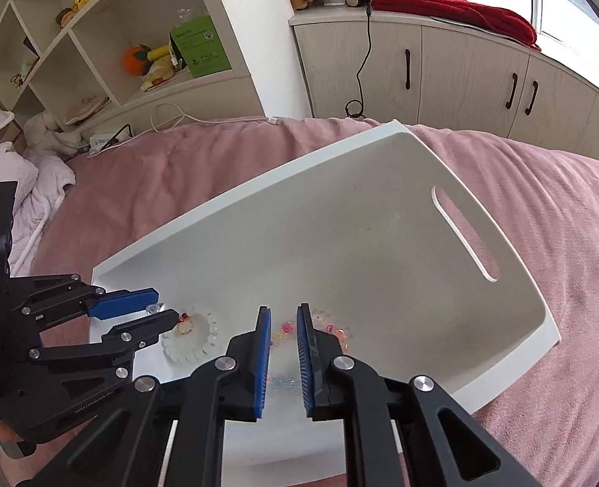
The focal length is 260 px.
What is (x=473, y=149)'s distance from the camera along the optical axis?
0.264 m

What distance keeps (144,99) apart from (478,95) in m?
0.906

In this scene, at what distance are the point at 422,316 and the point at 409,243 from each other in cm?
6.7

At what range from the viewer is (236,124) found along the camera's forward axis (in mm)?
388

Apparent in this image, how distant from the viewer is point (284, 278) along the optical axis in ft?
0.782

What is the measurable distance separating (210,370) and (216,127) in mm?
422

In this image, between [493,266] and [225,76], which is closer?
[493,266]

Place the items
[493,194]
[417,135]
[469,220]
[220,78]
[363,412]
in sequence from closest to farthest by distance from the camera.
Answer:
1. [363,412]
2. [469,220]
3. [493,194]
4. [417,135]
5. [220,78]

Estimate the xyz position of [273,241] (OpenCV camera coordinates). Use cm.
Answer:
(-2.1, -0.2, 21.6)

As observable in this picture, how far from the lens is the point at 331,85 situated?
0.682m

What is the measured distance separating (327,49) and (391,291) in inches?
27.06

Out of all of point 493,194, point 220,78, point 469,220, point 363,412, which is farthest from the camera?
point 220,78

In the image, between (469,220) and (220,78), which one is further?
(220,78)

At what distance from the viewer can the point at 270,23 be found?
425 mm

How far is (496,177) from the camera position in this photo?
229 mm

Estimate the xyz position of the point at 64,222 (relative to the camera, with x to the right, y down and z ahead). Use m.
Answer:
(-0.503, -0.048, 0.389)

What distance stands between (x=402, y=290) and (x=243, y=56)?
42.5cm

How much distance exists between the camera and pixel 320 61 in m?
0.616

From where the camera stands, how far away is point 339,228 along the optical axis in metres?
0.233

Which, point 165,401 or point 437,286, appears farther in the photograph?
point 437,286

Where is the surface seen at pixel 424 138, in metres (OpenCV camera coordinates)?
(0.165, -0.137, 0.293)

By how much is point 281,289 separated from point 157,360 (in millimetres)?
146

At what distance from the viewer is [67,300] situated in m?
0.120
